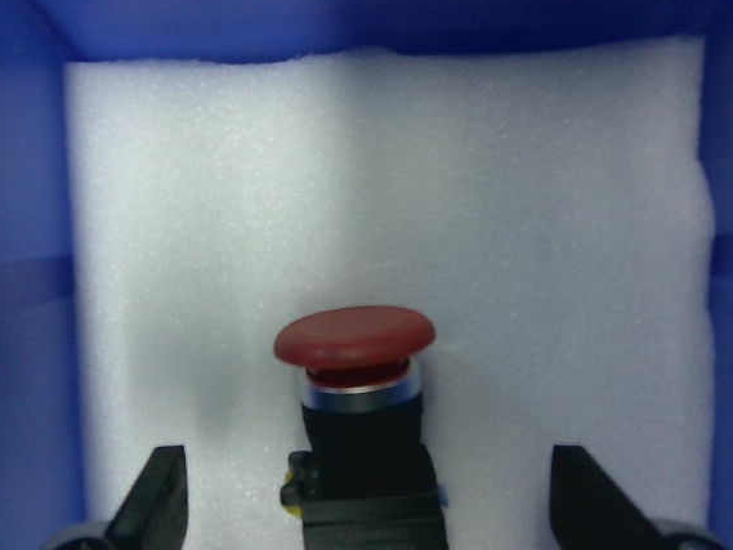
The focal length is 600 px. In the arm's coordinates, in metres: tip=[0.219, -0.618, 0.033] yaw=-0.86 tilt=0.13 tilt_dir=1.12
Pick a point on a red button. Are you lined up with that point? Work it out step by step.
Red button: at (352, 338)
Spot straight below the gripper: (374, 457)
Offset right in the picture ≈ -0.005 m
Offset up in the picture ≈ 0.037 m
Picture right, in the arm's axes = (cos(yaw), sin(yaw)) = (cos(-0.86), sin(-0.86)) = (0.652, -0.758)
Picture up, in the arm's axes = (-sin(yaw), cos(yaw)) = (0.758, 0.652)
Move = offset right × picture right + offset up × picture up = -0.005 × (0.652, -0.758) + 0.037 × (0.758, 0.652) = (0.025, 0.028) m
Target = tip + move = (0.219, -0.618) + (0.025, 0.028) = (0.244, -0.590) m
Distance to move = √(0.025² + 0.028²) = 0.038 m
Lined up (within 0.02 m)? 0.038 ≥ 0.02, so no
